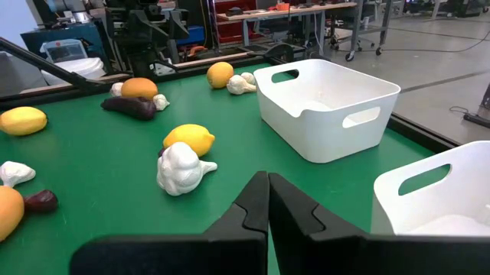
**Question:** If you swept your eyes up from the bottom edge of the picture, which of the yellow fruit at <191, 134> or the garlic bulb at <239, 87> would you come to first?
**Answer:** the yellow fruit

**Question:** If the yellow fruit at <191, 134> is ranked as more distant from the camera than the garlic bulb, is that ranking correct or wrong?
**Answer:** wrong

**Question:** Does reaching the garlic bulb with the camera take a longer move than reaching the yellow fruit at <191, 134>?
**Answer:** yes

**Question:** Suppose the picture is drawn on a screen starting at its bottom row. Which shows up first, the garlic bulb or the yellow fruit at <191, 134>?
**Answer:** the yellow fruit

